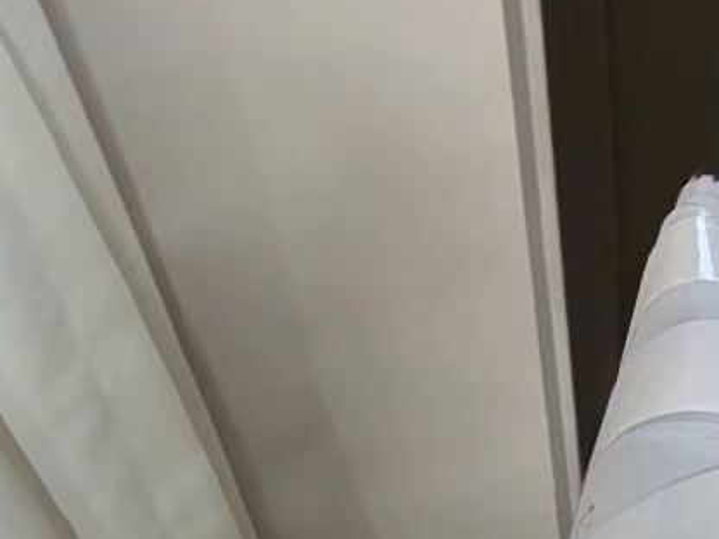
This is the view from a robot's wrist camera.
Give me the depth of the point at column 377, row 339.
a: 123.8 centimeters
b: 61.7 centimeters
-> b
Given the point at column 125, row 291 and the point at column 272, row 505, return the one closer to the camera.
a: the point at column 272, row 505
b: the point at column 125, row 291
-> b
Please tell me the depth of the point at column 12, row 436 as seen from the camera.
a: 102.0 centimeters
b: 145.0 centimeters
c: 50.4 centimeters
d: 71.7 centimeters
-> c
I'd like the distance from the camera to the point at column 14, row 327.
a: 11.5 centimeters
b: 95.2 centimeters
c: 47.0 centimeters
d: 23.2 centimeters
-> c
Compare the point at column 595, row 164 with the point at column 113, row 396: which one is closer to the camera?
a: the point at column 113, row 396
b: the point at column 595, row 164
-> a
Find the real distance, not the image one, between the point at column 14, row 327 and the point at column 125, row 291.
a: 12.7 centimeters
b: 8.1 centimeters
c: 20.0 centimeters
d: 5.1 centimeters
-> d
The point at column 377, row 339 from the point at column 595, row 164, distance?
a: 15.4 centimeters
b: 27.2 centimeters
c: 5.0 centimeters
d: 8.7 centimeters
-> a
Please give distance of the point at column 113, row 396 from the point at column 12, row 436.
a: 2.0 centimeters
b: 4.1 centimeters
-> b
